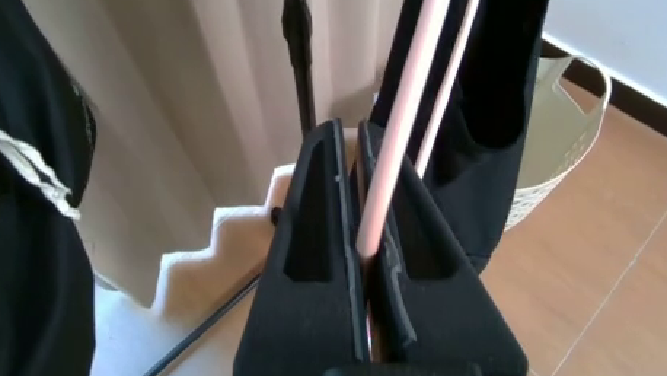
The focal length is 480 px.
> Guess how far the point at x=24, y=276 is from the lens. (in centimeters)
Roughly 41.9 cm from the viewpoint.
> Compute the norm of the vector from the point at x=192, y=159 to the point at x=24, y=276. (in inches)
approx 25.2 in
